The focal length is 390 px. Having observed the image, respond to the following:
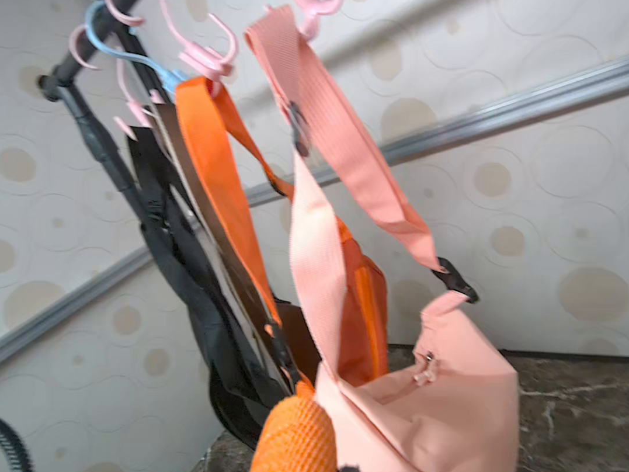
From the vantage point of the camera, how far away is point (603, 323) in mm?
638

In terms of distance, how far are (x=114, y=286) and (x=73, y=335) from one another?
0.116 m

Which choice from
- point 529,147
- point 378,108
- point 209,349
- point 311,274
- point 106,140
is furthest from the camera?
point 378,108

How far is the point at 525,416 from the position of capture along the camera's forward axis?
1.950 ft

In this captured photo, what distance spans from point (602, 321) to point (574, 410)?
163 mm

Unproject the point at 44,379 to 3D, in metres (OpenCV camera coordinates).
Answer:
(-0.492, 0.247, 0.724)

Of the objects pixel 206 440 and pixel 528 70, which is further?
pixel 206 440

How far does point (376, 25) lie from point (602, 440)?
65.2cm

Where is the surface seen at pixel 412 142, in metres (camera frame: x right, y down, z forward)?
(0.160, -0.139, 0.641)

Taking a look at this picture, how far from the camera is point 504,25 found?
527 mm

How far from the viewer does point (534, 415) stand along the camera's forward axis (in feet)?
1.938

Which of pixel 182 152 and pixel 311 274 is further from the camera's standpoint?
pixel 182 152

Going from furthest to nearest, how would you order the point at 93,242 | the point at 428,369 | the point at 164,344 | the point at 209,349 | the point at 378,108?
the point at 164,344, the point at 93,242, the point at 378,108, the point at 209,349, the point at 428,369

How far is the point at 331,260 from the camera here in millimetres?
268

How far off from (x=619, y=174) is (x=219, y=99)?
53.8cm

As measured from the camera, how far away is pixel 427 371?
39.8 cm

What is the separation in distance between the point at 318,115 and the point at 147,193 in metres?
0.248

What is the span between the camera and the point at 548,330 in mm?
699

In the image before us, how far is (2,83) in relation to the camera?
749mm

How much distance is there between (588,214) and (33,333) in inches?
37.03

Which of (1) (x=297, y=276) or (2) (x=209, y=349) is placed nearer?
(1) (x=297, y=276)

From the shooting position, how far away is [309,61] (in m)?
0.302

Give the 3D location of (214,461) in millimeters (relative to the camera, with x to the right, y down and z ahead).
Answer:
(-216, 460, 829)
